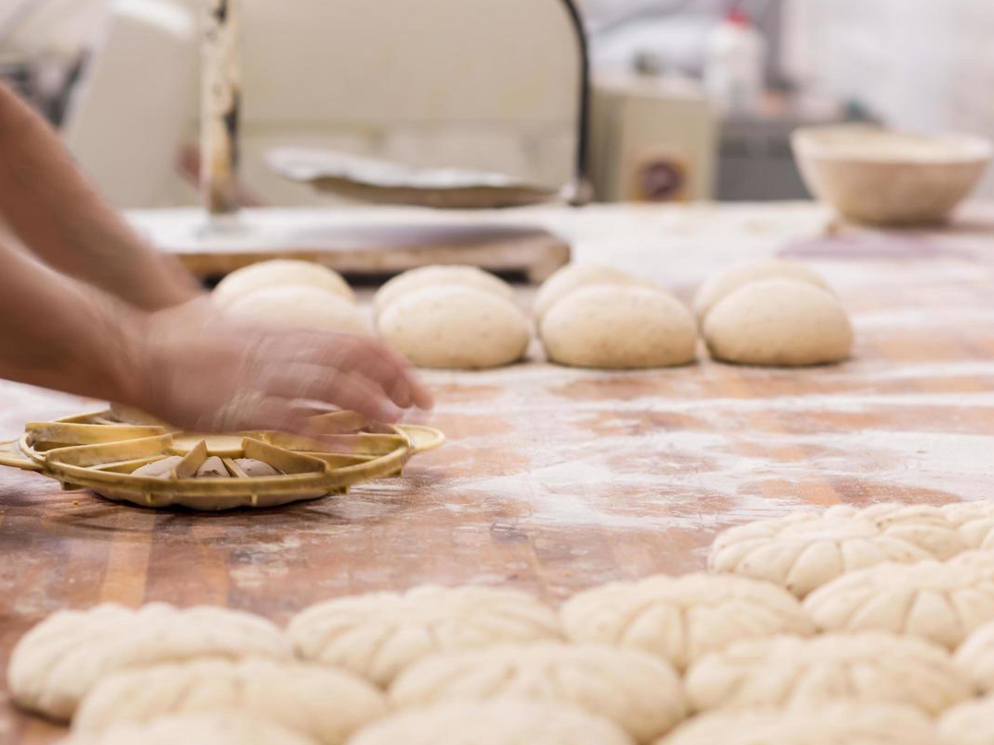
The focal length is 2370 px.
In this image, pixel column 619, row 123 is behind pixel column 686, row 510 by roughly 1.50 metres.
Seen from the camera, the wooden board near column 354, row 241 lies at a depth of 2.05 metres.
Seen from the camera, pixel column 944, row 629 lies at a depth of 1.18 metres.
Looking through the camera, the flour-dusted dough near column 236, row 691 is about 1.10 metres away.
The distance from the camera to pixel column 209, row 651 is 1.14 metres.
